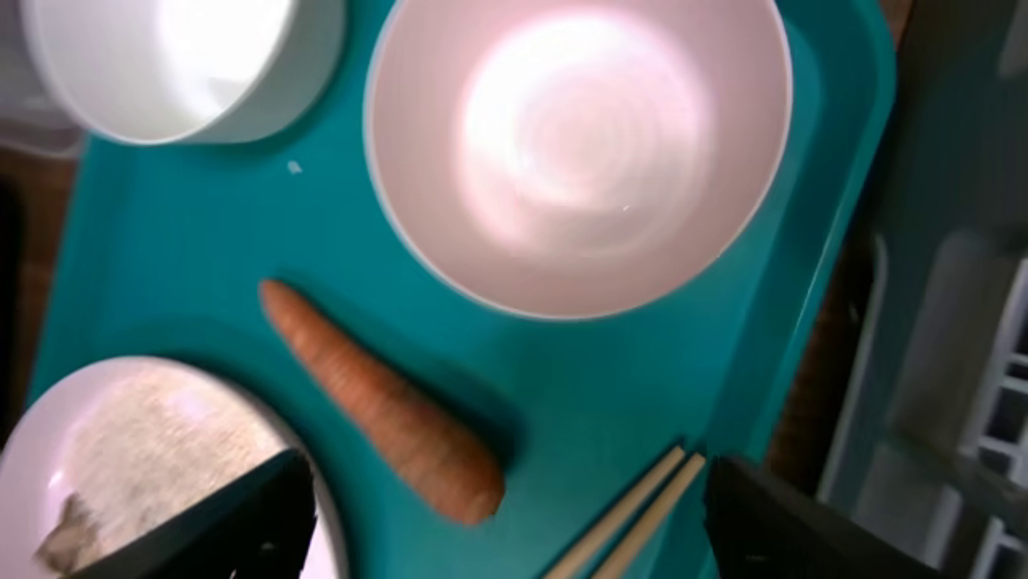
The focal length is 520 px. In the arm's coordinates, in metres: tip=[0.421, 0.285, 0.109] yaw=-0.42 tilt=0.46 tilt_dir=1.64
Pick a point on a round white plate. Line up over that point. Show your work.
Round white plate: at (37, 484)
Going straight down, the gripper lands at: (574, 373)
Error right in the image ≈ -0.258 m
Error up in the image ≈ -0.065 m
Image right, in the arm's axes = (cos(yaw), sin(yaw)) = (cos(-0.42), sin(-0.42)) = (0.913, -0.408)
Image up, in the arm's axes = (-sin(yaw), cos(yaw)) = (0.408, 0.913)
Move = error right × image right + error up × image up = -0.258 × (0.913, -0.408) + (-0.065) × (0.408, 0.913) = (-0.262, 0.046) m
Target = tip + move = (0.421, 0.285) + (-0.262, 0.046) = (0.159, 0.331) m
Length of the move = √((-0.262)² + 0.046²) = 0.266 m
Lined up to begin with (within 0.02 m)? 0.266 ≥ 0.02, so no
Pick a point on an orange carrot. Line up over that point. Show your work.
Orange carrot: at (437, 455)
Going straight down, the gripper lands at: (574, 373)
Error right in the image ≈ -0.045 m
Error up in the image ≈ -0.027 m
Image right, in the arm's axes = (cos(yaw), sin(yaw)) = (cos(-0.42), sin(-0.42)) = (0.913, -0.408)
Image up, in the arm's axes = (-sin(yaw), cos(yaw)) = (0.408, 0.913)
Move = error right × image right + error up × image up = -0.045 × (0.913, -0.408) + (-0.027) × (0.408, 0.913) = (-0.052, -0.006) m
Target = tip + move = (0.421, 0.285) + (-0.052, -0.006) = (0.369, 0.279) m
Length of the move = √((-0.052)² + (-0.006)²) = 0.052 m
Lined up to begin with (within 0.02 m)? 0.052 ≥ 0.02, so no
